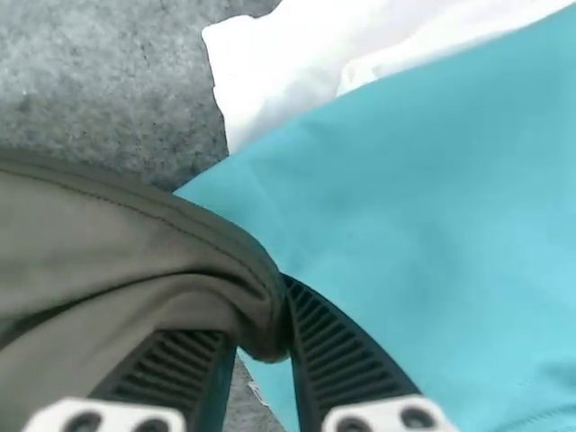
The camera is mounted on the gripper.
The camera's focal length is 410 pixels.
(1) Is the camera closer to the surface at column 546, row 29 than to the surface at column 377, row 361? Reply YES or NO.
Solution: NO
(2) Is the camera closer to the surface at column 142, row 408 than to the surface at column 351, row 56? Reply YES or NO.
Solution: YES
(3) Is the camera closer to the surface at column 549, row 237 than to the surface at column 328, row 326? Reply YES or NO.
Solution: NO
